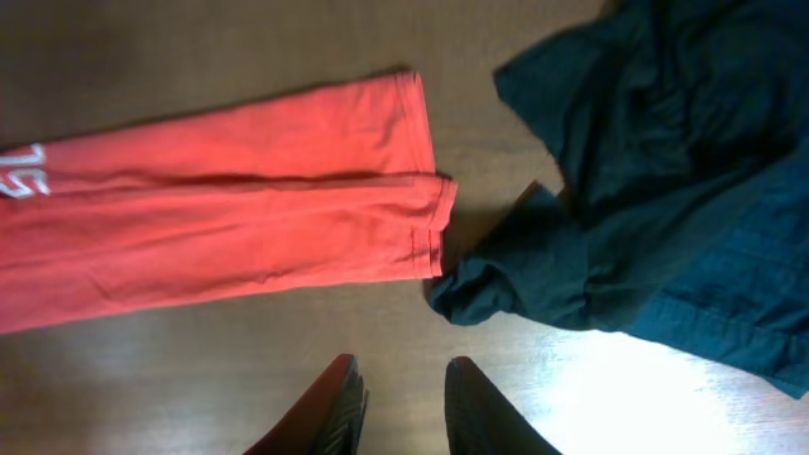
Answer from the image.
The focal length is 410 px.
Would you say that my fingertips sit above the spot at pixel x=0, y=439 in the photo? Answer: yes
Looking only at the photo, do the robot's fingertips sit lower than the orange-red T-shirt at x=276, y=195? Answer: yes
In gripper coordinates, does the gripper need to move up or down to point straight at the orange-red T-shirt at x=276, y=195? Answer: down
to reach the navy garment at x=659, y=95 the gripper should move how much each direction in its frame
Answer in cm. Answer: 20.0 cm right / 3.2 cm up / 26.1 cm forward
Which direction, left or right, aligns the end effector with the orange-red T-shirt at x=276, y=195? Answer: left
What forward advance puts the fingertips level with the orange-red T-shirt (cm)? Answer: approximately 26.3 cm
